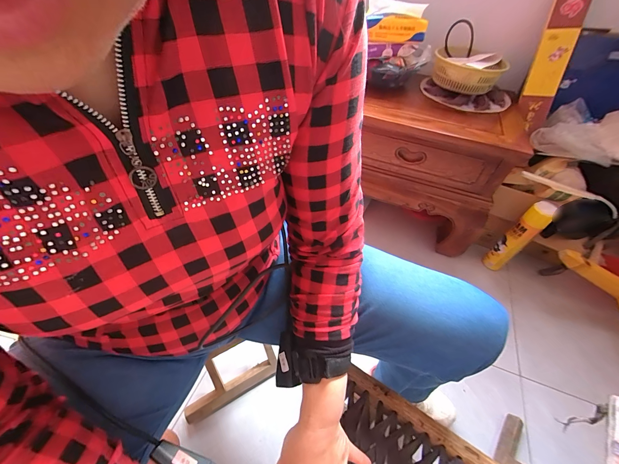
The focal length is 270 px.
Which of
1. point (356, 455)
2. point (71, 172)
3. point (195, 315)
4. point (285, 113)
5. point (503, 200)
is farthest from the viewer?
point (503, 200)

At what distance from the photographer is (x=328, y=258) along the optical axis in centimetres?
31.5

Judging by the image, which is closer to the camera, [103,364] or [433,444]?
[103,364]

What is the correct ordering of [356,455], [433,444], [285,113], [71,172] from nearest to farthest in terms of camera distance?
[71,172] < [285,113] < [356,455] < [433,444]

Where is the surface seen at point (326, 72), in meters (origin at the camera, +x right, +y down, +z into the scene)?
(0.012, -0.111, 0.187)

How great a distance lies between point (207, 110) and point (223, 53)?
1.29 inches

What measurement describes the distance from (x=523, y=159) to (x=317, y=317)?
0.718m

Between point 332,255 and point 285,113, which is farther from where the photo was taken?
point 332,255

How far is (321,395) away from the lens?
0.995 feet

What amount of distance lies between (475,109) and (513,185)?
27.4 centimetres

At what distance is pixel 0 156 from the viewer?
0.402ft

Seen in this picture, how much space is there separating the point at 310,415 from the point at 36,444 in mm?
236

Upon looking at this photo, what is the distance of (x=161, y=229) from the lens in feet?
0.593

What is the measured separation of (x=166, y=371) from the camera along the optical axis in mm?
359

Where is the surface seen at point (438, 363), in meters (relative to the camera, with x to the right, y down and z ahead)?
(0.162, 0.165, 0.336)

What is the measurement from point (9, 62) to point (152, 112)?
7.1cm

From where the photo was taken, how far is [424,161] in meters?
0.810

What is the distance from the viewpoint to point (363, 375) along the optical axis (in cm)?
43.9

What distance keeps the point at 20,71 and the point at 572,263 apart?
1.105 m

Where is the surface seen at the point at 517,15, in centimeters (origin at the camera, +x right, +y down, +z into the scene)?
(69.9, -72.6, 90.0)

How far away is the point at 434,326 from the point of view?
322 mm

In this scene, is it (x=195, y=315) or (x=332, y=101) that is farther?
(x=195, y=315)

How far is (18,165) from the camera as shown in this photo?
0.420 ft
